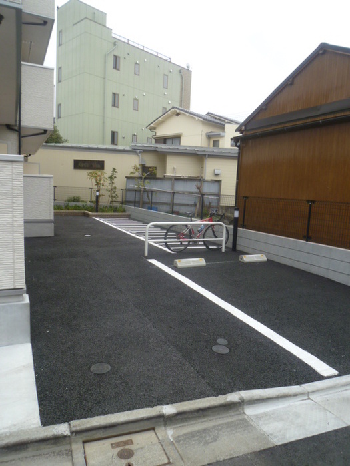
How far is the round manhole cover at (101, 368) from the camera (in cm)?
257.9
